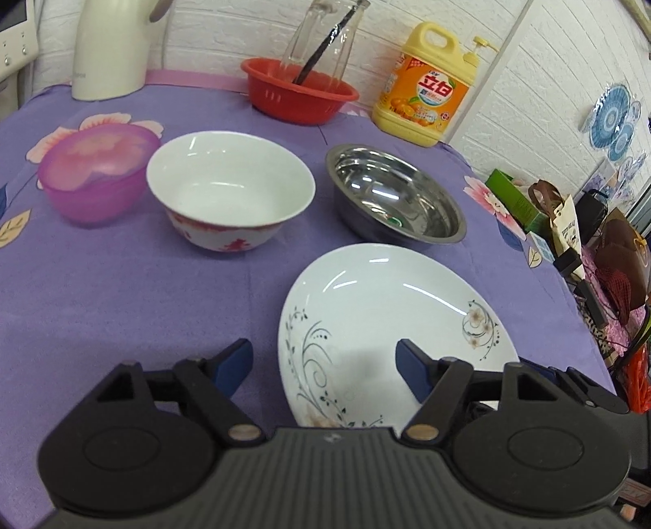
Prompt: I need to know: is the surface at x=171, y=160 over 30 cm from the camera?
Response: No

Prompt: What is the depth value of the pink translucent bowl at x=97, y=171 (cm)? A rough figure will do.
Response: Approx. 20 cm

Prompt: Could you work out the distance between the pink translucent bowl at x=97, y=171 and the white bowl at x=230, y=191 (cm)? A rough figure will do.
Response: Approx. 14 cm

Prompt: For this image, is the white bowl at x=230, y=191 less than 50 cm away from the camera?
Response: Yes

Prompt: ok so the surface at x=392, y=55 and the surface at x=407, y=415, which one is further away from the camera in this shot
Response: The surface at x=392, y=55

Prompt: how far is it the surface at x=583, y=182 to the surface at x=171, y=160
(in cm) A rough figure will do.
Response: Approx. 146 cm

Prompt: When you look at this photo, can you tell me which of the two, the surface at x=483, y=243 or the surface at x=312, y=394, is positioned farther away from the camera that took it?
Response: The surface at x=483, y=243

